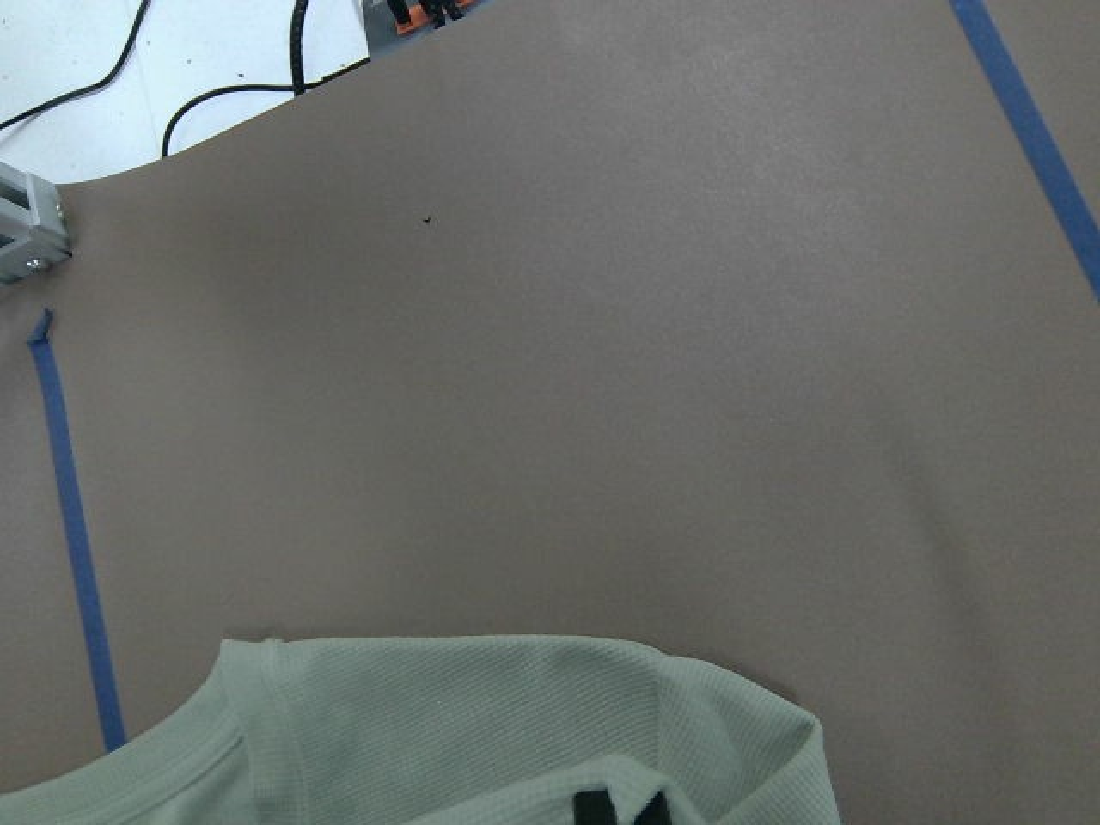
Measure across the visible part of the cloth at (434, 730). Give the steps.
Physical size ~ 25.2 cm
Opposite edges: (152, 730), (820, 730)
Apparent size = 820 - 152 = 668 px
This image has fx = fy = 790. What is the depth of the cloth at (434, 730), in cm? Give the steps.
Depth = focal length * physical size / apparent size = 790 * 25.2 / 668 = 29.8 cm
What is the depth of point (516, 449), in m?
0.300
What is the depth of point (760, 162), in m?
0.298
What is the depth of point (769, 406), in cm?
28.2
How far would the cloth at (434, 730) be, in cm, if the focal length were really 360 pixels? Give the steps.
Depth = focal length * physical size / apparent size = 360 * 25.2 / 668 = 13.6 cm
